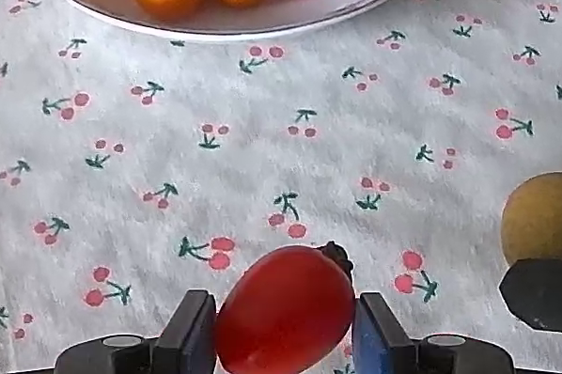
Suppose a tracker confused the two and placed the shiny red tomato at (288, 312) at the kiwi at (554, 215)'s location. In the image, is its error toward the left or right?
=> right
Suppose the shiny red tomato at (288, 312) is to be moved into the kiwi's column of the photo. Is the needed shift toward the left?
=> no
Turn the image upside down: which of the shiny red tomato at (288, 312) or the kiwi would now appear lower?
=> the kiwi
